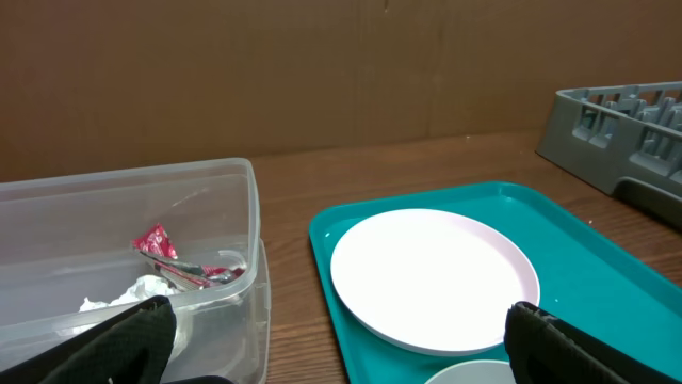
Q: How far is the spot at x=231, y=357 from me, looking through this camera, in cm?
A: 25.2 cm.
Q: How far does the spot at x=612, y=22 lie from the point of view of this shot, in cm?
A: 62.8 cm.
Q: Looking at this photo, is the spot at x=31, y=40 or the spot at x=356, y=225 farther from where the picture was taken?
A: The spot at x=31, y=40.
